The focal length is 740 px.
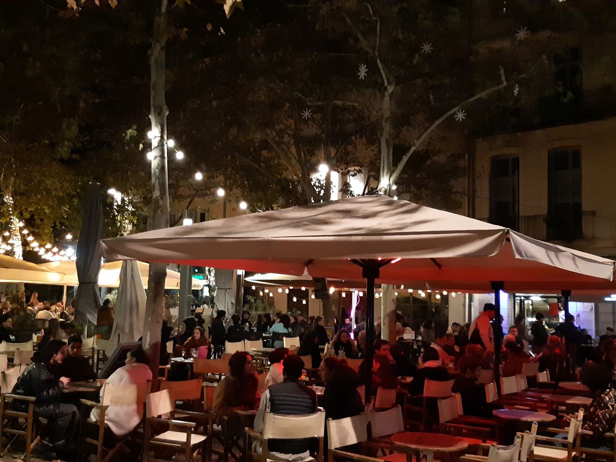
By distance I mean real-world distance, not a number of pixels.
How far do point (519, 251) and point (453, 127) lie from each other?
20473mm

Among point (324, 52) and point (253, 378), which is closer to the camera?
point (253, 378)

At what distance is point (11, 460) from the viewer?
7.48 meters

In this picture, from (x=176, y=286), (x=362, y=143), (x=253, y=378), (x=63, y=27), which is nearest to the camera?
(x=253, y=378)

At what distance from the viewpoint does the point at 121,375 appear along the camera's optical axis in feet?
23.0

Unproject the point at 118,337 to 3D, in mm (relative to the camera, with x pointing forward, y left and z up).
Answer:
(12413, 3213, -1809)

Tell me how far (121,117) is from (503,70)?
9056mm

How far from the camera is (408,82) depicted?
17755 mm

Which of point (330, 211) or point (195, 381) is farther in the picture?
point (195, 381)

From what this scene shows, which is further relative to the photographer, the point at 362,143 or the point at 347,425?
the point at 362,143

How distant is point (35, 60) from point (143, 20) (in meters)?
2.46

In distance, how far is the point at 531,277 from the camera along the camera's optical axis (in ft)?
33.1

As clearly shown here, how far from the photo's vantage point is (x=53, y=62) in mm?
14293

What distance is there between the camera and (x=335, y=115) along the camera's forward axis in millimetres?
21416

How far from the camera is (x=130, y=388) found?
686cm

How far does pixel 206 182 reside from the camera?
84.3ft

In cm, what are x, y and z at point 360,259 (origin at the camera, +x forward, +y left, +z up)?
(698, -48, -27)

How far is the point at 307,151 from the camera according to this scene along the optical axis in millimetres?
21007

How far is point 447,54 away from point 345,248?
44.9ft

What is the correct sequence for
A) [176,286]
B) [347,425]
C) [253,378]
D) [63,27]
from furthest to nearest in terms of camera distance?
1. [176,286]
2. [63,27]
3. [253,378]
4. [347,425]

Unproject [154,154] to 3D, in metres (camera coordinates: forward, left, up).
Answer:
(12.86, 2.69, 1.35)

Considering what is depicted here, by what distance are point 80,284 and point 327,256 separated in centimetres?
958

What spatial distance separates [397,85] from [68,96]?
7610mm
